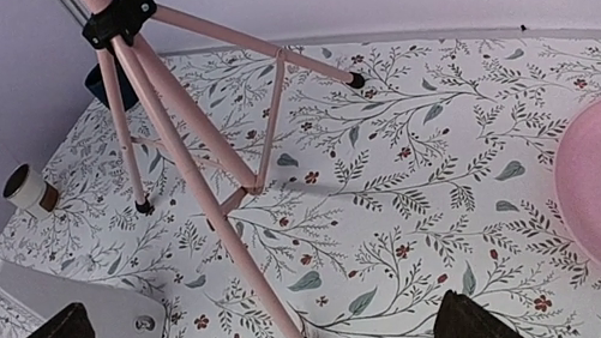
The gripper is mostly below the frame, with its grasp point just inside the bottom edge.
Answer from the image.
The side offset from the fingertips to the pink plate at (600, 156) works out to 31.7cm right.
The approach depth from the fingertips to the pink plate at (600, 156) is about 18.5cm.
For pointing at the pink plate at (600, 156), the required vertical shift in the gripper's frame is down.
